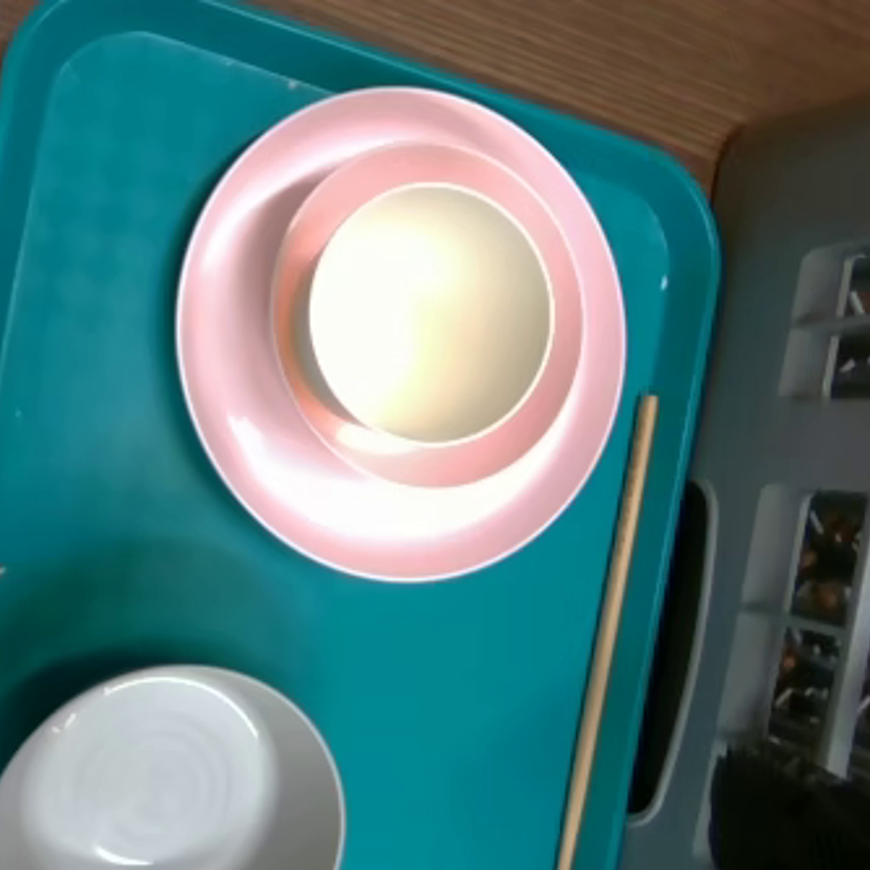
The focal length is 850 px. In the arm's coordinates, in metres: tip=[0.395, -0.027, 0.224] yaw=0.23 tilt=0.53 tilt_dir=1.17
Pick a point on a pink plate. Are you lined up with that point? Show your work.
Pink plate: pixel (381, 530)
Where the gripper would land: (110, 540)
Error right in the picture ≈ 0.103 m
Error up in the picture ≈ 0.003 m
Picture right, in the arm's axes = (cos(yaw), sin(yaw)) = (cos(0.23), sin(0.23)) = (0.974, 0.228)
Picture up, in the arm's axes = (-sin(yaw), cos(yaw)) = (-0.228, 0.974)
Move = error right × picture right + error up × picture up = 0.103 × (0.974, 0.228) + 0.003 × (-0.228, 0.974) = (0.100, 0.026) m
New position = tip + move = (0.395, -0.027) + (0.100, 0.026) = (0.495, -0.001) m
Distance to move = √(0.100² + 0.026²) = 0.103 m
Lined up (within 0.02 m)? 0.103 ≥ 0.02, so no
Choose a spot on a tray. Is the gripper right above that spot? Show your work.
Tray: pixel (433, 673)
Where the gripper would land: (110, 540)
Error right in the picture ≈ 0.133 m
Error up in the picture ≈ -0.060 m
Picture right, in the arm's axes = (cos(yaw), sin(yaw)) = (cos(0.23), sin(0.23)) = (0.974, 0.228)
Picture up, in the arm's axes = (-sin(yaw), cos(yaw)) = (-0.228, 0.974)
Move = error right × picture right + error up × picture up = 0.133 × (0.974, 0.228) + (-0.060) × (-0.228, 0.974) = (0.143, -0.028) m
New position = tip + move = (0.395, -0.027) + (0.143, -0.028) = (0.538, -0.055) m
Distance to move = √(0.143² + (-0.028)²) = 0.146 m
Lined up (within 0.02 m)? 0.146 ≥ 0.02, so no
